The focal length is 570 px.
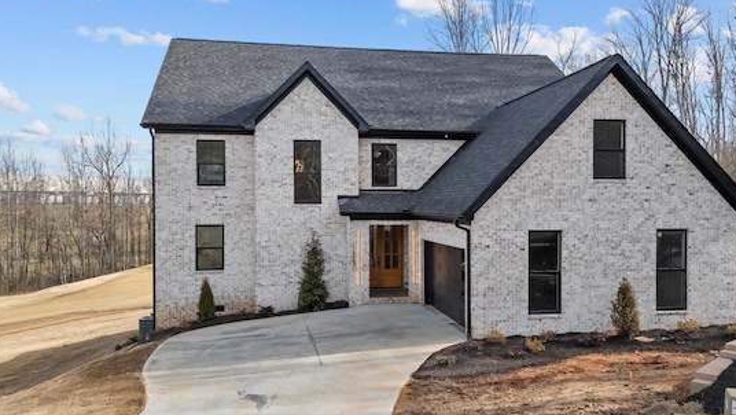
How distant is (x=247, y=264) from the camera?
17.6 metres

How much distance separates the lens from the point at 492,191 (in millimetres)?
12631

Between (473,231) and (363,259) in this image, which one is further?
(363,259)

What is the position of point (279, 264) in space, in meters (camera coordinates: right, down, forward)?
(-2.69, 1.73, 17.40)

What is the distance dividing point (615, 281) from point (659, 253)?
56.1 inches

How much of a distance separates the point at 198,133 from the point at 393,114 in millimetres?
6123

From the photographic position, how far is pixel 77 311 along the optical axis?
95.9 feet

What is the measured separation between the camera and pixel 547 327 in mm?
12993

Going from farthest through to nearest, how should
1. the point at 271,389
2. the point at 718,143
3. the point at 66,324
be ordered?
the point at 718,143 → the point at 66,324 → the point at 271,389

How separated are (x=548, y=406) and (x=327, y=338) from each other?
631 cm

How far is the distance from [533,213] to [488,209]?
1.13 metres

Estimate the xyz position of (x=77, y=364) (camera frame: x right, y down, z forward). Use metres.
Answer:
(-8.82, 4.78, 17.61)

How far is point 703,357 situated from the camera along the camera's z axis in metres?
11.1

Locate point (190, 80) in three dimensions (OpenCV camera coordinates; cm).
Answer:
(-588, -421, 1913)

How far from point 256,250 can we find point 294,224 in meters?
1.40

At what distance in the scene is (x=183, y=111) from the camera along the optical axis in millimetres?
17399

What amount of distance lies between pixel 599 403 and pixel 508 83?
15474mm

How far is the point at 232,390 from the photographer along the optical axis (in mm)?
10015

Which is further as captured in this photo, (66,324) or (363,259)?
(66,324)

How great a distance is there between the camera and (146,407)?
30.6 ft

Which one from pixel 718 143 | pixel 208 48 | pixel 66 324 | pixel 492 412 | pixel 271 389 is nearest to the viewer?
pixel 492 412

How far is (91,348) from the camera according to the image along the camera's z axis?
19887mm

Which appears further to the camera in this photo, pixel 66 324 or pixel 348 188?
pixel 66 324
